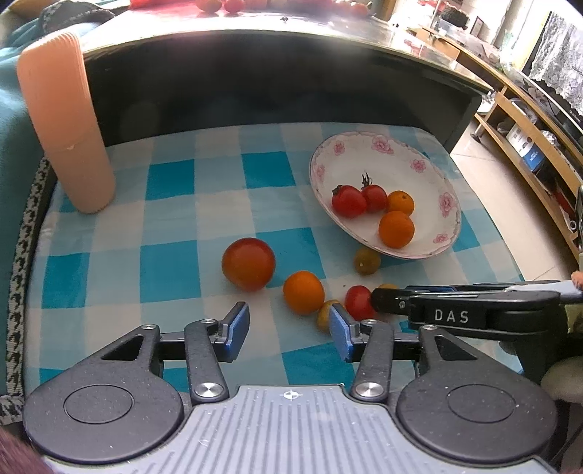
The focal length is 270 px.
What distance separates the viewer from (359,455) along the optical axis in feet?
0.133

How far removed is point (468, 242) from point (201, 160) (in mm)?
350

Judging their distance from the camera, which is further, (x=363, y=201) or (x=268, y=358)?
(x=363, y=201)

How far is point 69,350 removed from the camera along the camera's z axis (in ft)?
0.542

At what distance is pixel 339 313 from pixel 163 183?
246mm

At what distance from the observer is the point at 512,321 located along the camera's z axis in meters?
0.087

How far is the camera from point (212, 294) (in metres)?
0.223

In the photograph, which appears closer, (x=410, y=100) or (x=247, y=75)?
(x=247, y=75)

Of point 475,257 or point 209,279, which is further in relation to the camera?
point 475,257

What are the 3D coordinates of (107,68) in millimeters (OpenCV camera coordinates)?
(-200, -195, 198)

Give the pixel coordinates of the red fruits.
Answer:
[233,4]

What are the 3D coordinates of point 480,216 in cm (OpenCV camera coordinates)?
(27.9, -4.4, 32.8)

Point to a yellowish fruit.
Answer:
(387,286)

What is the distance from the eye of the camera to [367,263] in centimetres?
24.4

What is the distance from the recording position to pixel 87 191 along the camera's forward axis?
0.213m

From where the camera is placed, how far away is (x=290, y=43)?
0.239 metres

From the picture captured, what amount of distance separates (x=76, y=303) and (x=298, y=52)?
346 mm

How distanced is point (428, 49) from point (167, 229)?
516mm

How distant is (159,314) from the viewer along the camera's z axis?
0.670 feet
